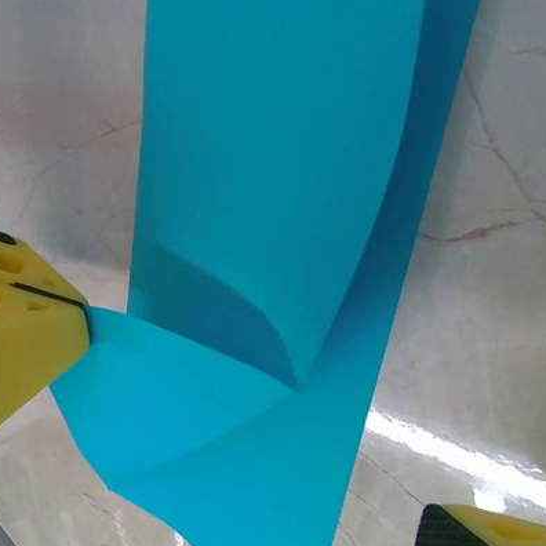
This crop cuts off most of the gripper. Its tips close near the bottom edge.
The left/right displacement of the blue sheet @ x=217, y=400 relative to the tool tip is 5 mm right.
